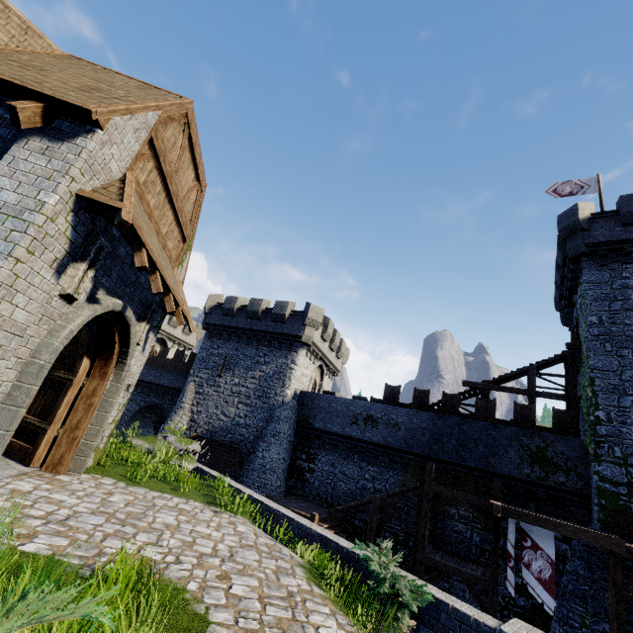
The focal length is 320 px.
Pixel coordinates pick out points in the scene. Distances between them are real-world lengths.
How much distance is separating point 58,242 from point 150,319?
4594mm

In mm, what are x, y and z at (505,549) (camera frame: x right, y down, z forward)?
(9771, 12016, 16328)

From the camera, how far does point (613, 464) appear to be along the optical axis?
1397 cm

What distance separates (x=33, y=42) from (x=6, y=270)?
252 inches

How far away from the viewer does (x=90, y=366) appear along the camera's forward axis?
328 inches

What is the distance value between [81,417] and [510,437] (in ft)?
65.6

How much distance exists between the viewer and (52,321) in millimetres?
5488

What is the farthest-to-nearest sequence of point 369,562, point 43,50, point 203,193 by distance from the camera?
point 203,193
point 43,50
point 369,562

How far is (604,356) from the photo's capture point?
15734mm

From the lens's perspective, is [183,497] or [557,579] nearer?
[183,497]

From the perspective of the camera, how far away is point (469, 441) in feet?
61.2

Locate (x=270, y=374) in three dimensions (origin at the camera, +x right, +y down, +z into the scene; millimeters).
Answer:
(-3644, 4585, 25078)

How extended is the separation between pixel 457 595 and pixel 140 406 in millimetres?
29310

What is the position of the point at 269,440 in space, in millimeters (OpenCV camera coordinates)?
(-3331, 8800, 22438)

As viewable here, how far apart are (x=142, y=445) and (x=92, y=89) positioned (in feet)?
40.2

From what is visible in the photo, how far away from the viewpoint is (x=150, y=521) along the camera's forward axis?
19.8ft

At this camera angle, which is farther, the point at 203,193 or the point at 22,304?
the point at 203,193

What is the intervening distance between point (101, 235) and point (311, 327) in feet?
64.8

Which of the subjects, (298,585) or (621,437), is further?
(621,437)

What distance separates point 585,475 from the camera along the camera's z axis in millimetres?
15805

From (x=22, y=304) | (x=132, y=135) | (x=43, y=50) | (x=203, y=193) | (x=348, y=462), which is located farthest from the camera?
(x=348, y=462)

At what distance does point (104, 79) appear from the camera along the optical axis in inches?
269

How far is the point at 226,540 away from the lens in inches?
242
